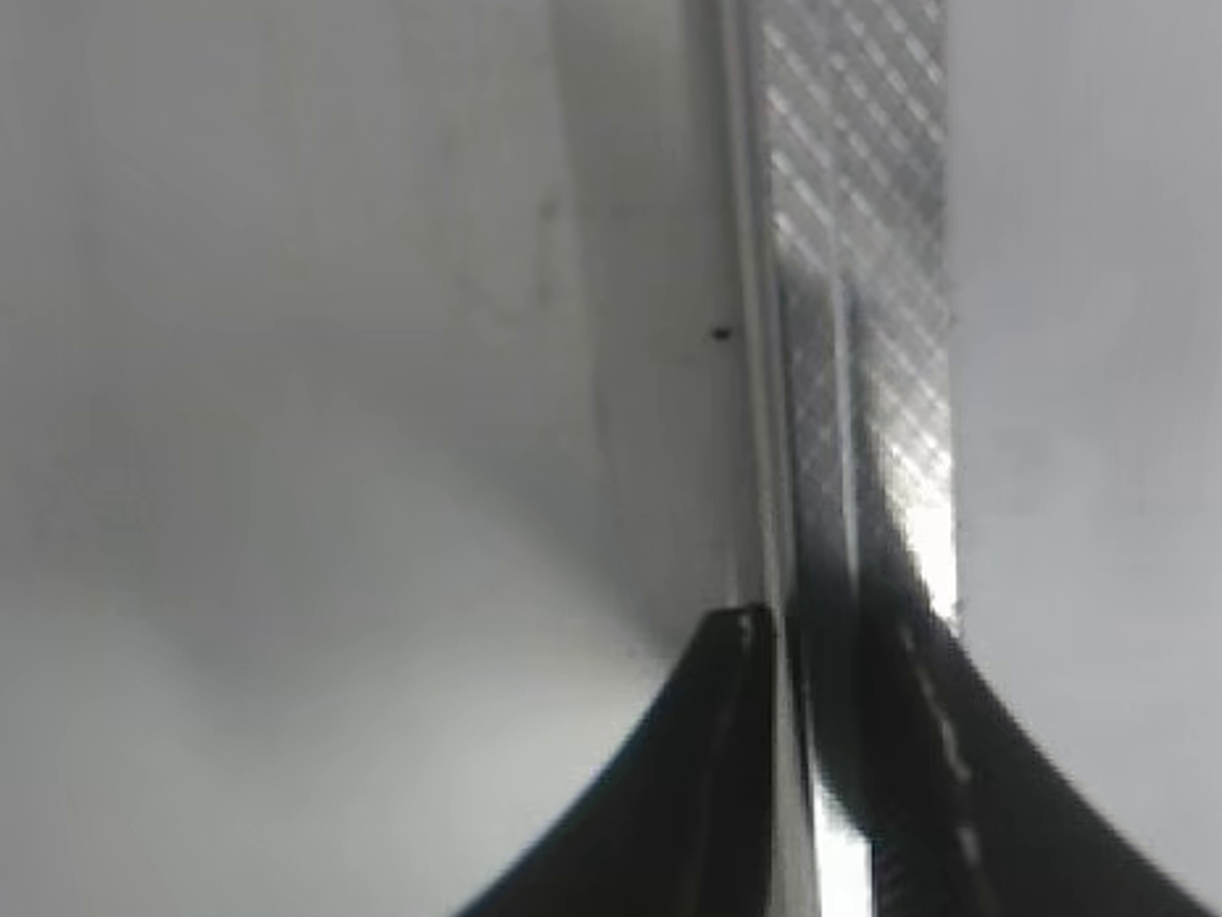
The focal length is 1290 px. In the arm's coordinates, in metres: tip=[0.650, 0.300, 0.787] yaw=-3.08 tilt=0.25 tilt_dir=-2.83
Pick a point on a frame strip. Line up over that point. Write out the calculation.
Frame strip: pixel (849, 88)
Where the gripper would land: (809, 745)
Offset right in the image: about 0.003 m
Offset up in the image: about 0.059 m
Image right, in the arm's axes = (cos(yaw), sin(yaw)) = (cos(-3.08), sin(-3.08)) = (-0.998, -0.062)
Image up, in the arm's axes = (-sin(yaw), cos(yaw)) = (0.062, -0.998)
Move = offset right * image right + offset up * image up = 0.003 * (-0.998, -0.062) + 0.059 * (0.062, -0.998) = (0.001, -0.059) m
Target = tip + move = (0.650, 0.300) + (0.001, -0.059) = (0.651, 0.241) m
Distance to move = sqrt(0.001^2 + (-0.059)^2) = 0.059 m
Lined up before the move (within 0.02 m)? 0.059 >= 0.02, so no
